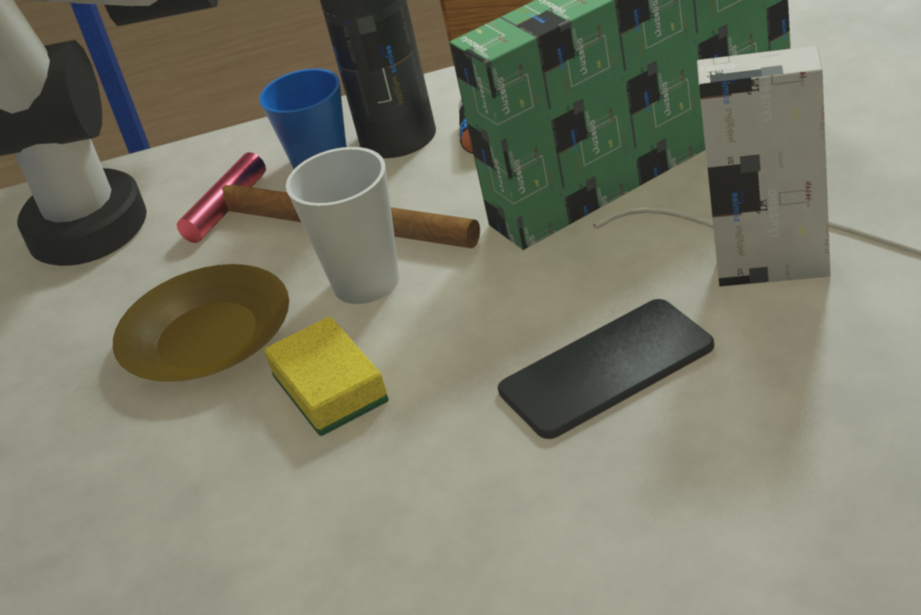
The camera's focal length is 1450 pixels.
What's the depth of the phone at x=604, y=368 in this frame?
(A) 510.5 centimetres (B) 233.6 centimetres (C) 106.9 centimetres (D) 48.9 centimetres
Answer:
C
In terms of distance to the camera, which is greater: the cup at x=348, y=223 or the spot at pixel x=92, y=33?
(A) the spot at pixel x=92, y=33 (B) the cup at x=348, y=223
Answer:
A
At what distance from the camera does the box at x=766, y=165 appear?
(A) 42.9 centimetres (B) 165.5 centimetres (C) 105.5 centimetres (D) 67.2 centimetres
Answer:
C
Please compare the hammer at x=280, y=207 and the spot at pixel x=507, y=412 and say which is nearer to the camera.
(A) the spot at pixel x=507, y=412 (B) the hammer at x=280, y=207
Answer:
A
